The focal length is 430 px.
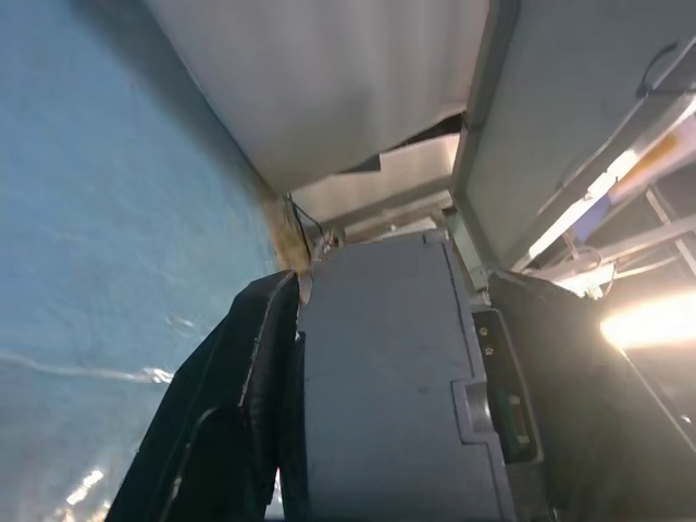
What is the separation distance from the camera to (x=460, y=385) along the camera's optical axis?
0.07 meters

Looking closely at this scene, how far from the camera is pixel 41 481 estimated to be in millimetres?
142

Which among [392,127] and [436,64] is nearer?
[436,64]

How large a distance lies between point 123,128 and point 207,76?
0.35m

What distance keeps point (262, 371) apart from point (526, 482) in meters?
0.05

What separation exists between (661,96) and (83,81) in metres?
0.46

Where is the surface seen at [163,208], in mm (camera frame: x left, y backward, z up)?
(152, -343, 40)

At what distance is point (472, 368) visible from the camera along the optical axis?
68mm

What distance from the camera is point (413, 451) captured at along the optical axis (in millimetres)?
63

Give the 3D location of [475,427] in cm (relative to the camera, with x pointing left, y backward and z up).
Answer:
(-1.8, -6.3, -2.5)

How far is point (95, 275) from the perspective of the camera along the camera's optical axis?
22.0 centimetres

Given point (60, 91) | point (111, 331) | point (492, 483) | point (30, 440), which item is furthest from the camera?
point (60, 91)

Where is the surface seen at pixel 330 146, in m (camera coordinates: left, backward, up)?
(0.046, -0.891, 0.232)

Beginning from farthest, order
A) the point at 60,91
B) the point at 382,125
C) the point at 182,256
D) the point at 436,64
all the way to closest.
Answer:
1. the point at 382,125
2. the point at 436,64
3. the point at 182,256
4. the point at 60,91

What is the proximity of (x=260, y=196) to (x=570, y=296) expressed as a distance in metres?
0.75

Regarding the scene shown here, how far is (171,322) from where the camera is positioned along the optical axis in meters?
0.28

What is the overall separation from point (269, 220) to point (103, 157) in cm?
49.0

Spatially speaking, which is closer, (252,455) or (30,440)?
(252,455)

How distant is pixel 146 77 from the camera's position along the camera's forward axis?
43.6cm

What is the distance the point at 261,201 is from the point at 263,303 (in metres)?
0.72

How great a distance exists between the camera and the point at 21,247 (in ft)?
0.59

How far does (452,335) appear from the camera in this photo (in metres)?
0.07

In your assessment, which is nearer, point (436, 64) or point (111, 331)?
point (111, 331)
